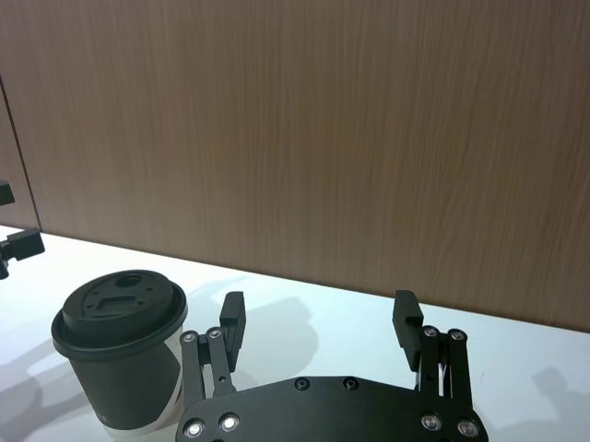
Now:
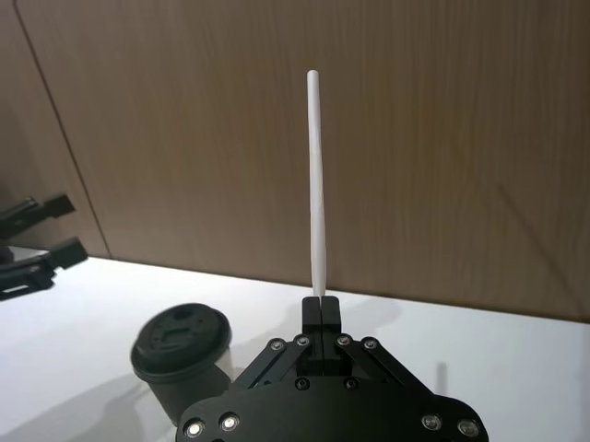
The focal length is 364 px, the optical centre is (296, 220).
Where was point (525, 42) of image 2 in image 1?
[537, 19]
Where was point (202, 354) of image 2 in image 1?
[148, 328]
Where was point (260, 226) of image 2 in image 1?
[225, 204]
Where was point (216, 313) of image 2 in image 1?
[170, 283]
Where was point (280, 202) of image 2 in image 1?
[252, 177]
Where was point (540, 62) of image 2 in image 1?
[550, 42]
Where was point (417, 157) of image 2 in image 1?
[409, 136]
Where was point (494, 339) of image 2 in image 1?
[473, 339]
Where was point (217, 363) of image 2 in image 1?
[166, 341]
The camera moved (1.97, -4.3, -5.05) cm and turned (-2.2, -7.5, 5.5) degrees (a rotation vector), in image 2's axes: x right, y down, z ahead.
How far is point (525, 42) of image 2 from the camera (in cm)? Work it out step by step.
In image 1: (537, 19)
Lens distortion: small
Without the rotation = (537, 19) rotated by (2.2, 7.5, -5.5) degrees = (595, -49)
Disparity in y = -49 − 42 = -91 px
Pixels from centre = -49 − 220 = -269 px
Depth = (focal length × move down − pixels from centre × move ahead) ÷ disparity = (364 × (-4.3) − (-269) × (-5.05)) ÷ (-91) = (-1565.2 − 1358.45) ÷ (-91) = -2923.65 ÷ (-91) = 32.1 cm
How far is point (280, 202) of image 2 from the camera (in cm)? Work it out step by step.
In image 1: (252, 177)
Lens distortion: small
Without the rotation = (252, 177) rotated by (2.2, 7.5, -5.5) degrees = (295, 165)
Disparity in y = 165 − 202 = -37 px
Pixels from centre = 165 − 220 = -55 px
Depth = (focal length × move down − pixels from centre × move ahead) ÷ disparity = (364 × (-4.3) − (-55) × (-5.05)) ÷ (-37) = (-1565.2 − 277.75) ÷ (-37) = -1842.95 ÷ (-37) = 49.8 cm
